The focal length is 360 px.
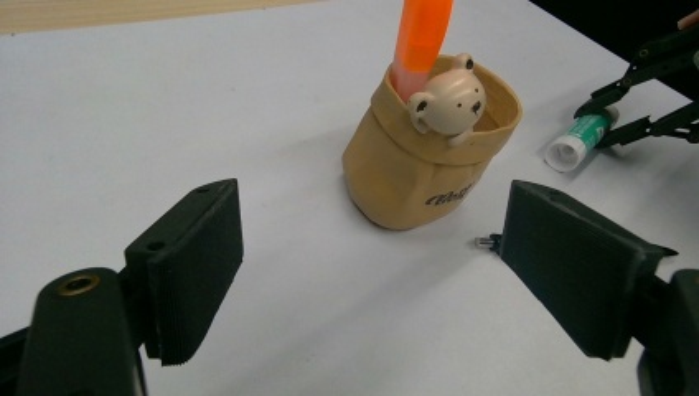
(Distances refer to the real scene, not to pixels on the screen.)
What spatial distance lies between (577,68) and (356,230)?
1.208 ft

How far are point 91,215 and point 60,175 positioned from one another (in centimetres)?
3.5

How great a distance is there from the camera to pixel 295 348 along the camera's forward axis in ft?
0.542

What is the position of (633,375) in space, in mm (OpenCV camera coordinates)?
(153, 95, 191)

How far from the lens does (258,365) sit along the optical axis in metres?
0.158

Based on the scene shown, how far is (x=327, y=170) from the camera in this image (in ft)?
0.780

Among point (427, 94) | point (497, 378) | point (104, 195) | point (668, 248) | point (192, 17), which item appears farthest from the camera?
point (192, 17)

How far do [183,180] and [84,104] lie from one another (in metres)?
0.094

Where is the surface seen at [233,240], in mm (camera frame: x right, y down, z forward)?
(-31, 11, 96)

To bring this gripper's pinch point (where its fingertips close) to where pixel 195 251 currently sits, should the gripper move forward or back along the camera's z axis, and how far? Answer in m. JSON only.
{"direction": "back", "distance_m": 0.038}

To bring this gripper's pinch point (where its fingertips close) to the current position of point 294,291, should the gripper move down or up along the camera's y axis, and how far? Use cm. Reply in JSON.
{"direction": "down", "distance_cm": 4.0}

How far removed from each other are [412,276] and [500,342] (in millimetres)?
56

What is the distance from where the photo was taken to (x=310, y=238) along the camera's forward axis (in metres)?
0.204

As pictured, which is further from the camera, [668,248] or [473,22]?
[473,22]

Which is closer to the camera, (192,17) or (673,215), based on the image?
(673,215)

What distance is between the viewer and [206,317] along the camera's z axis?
0.267ft

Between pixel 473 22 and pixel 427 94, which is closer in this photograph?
pixel 427 94

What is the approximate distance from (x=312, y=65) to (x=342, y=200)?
5.79 inches

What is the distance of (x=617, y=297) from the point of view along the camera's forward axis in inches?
2.77

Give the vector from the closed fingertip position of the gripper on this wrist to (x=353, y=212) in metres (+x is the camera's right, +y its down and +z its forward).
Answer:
(-0.007, 0.001, 0.108)

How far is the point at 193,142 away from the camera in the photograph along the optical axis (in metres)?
0.231

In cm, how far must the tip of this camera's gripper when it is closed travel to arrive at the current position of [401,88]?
8.4

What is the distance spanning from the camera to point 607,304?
0.072m

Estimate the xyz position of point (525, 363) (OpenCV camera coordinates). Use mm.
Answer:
(90, 85, 183)

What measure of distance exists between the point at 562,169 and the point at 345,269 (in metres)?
0.205

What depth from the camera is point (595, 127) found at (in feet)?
0.958

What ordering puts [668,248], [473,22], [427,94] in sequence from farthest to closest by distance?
[473,22]
[668,248]
[427,94]
